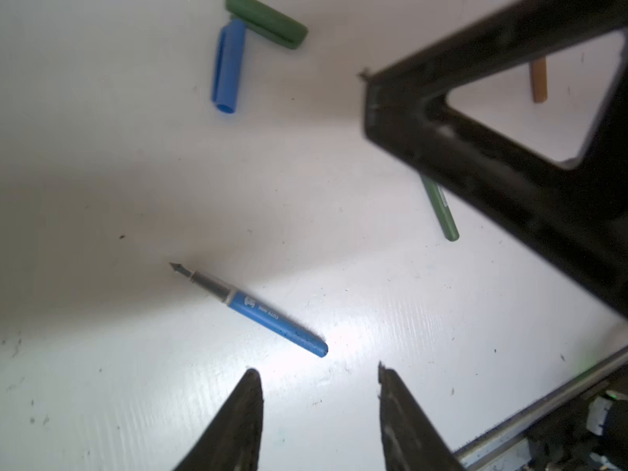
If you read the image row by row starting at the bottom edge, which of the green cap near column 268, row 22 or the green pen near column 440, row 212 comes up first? the green pen
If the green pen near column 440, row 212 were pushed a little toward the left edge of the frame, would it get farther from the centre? no
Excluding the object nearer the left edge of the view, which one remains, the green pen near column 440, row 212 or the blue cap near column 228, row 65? the green pen
